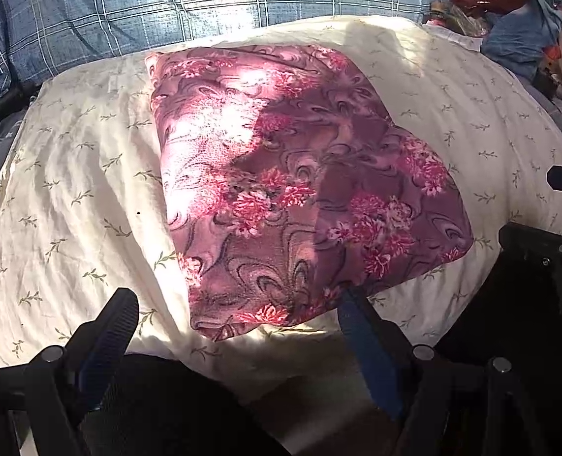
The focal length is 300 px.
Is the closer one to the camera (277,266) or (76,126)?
(277,266)

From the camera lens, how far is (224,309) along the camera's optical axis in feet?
0.53

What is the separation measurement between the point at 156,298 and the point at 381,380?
17.1 cm

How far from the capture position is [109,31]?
391 mm

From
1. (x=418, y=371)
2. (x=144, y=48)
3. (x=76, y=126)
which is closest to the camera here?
(x=418, y=371)

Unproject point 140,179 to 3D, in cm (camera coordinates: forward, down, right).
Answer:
(23.7, -4.1, -12.0)

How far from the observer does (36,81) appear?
15.29 inches

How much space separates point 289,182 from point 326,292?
75 millimetres

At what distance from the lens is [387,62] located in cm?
38.9

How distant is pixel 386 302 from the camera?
0.23 m

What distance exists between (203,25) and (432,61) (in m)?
0.41

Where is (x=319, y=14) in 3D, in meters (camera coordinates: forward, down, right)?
(0.498, -0.426, 0.092)

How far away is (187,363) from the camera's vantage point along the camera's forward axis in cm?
20.2

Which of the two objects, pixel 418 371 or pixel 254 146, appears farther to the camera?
pixel 254 146

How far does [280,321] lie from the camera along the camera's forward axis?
0.17 m

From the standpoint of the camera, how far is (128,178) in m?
0.24

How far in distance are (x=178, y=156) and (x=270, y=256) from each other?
0.10 metres

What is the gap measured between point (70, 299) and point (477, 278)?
35.8cm

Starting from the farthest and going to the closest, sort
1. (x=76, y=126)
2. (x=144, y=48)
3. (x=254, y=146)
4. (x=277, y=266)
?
(x=144, y=48)
(x=76, y=126)
(x=254, y=146)
(x=277, y=266)

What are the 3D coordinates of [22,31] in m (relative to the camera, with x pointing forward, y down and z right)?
(0.317, -0.368, -0.469)

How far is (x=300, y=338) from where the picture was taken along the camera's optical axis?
219 mm

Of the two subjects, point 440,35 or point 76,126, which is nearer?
point 76,126

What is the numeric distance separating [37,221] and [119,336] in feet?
0.69
